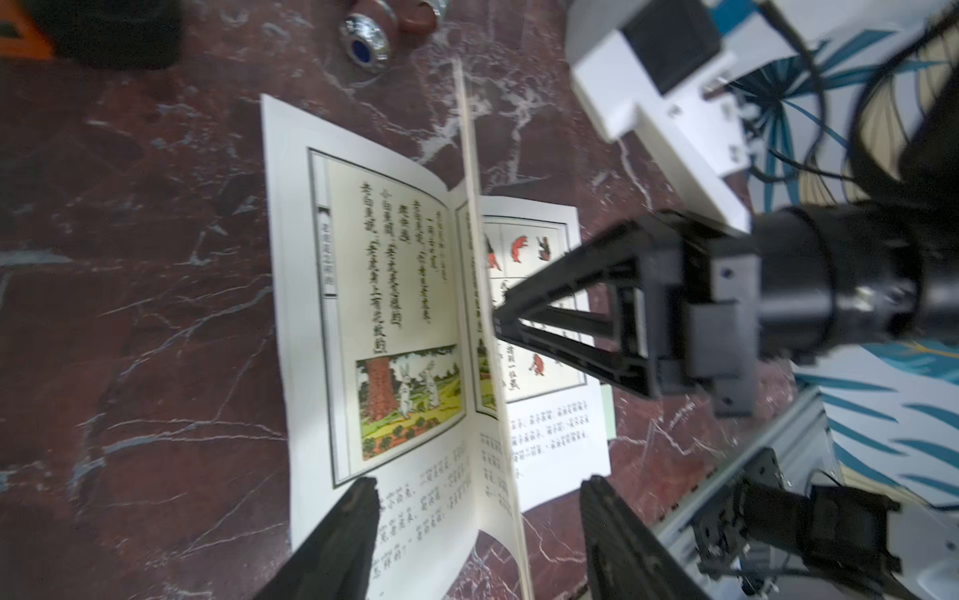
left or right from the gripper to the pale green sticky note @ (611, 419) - right
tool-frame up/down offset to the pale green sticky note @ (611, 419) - down: 180 mm
